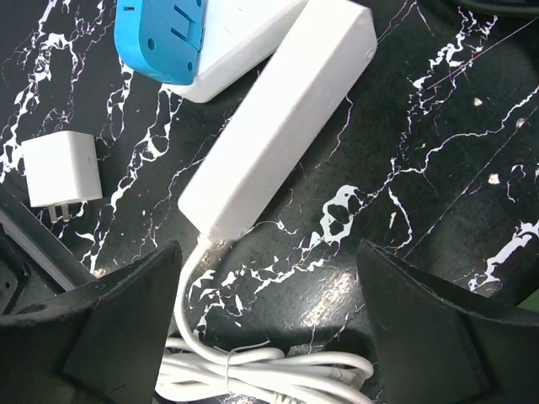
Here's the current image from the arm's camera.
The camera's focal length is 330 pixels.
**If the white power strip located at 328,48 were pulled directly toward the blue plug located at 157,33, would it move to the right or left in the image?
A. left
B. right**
A

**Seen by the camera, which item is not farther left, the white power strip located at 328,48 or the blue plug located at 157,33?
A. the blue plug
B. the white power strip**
B

